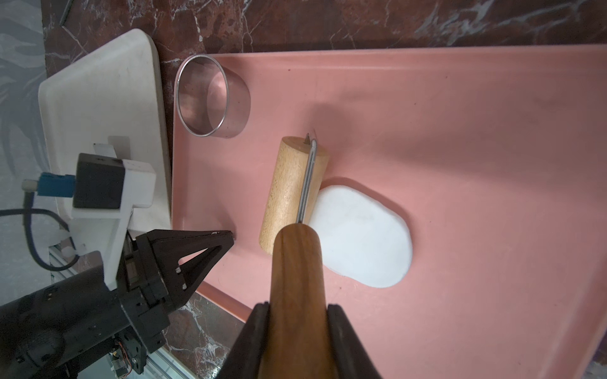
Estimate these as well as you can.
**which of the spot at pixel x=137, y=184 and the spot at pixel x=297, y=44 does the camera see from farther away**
the spot at pixel x=297, y=44

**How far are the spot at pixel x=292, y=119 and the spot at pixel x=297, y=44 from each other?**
63 mm

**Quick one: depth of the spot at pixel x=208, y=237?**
226 mm

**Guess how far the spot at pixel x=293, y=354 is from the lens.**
63 mm

